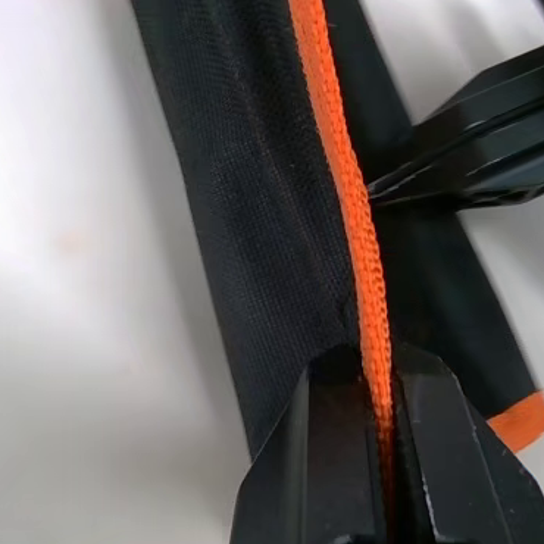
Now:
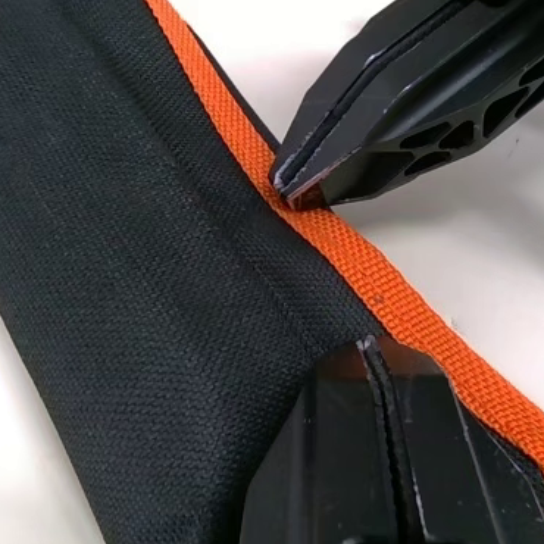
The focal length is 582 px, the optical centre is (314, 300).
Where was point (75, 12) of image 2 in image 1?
out of view
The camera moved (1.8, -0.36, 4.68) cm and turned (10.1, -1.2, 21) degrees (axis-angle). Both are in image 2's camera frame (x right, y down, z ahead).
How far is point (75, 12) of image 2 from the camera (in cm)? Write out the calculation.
Same point in image 1: out of view, so can't triangulate
Depth by eye ≈ 13.4 cm
